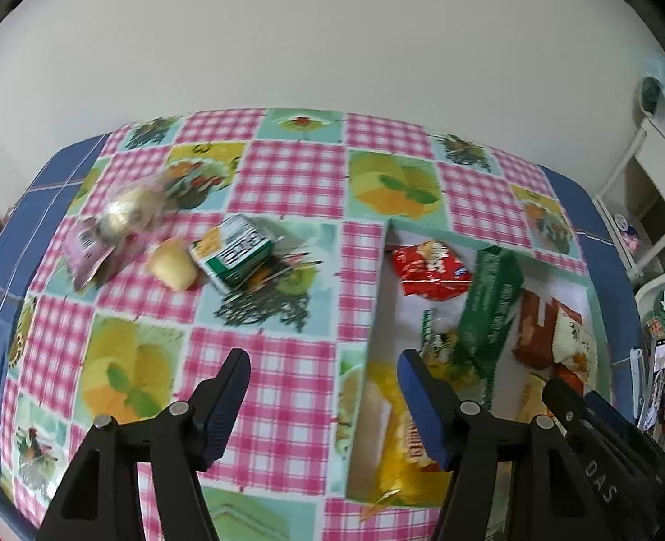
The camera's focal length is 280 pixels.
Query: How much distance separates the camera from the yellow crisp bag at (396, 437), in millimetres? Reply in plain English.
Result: The yellow crisp bag at (396, 437) appears at a camera distance of 139 mm.
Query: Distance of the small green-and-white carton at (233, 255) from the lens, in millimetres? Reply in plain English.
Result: The distance from the camera to the small green-and-white carton at (233, 255) is 221 mm.
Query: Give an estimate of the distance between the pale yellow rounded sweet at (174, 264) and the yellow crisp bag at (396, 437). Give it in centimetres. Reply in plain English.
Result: Measured point to point, the pale yellow rounded sweet at (174, 264) and the yellow crisp bag at (396, 437) are 21.4 cm apart.
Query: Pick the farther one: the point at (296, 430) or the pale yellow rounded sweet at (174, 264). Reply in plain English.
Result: When the point at (296, 430) and the pale yellow rounded sweet at (174, 264) are compared by camera distance, the farther is the pale yellow rounded sweet at (174, 264).
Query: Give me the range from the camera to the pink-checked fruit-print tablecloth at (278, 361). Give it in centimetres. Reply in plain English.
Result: The distance between the lens and the pink-checked fruit-print tablecloth at (278, 361) is 20.5 cm.
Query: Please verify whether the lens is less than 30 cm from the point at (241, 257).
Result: Yes
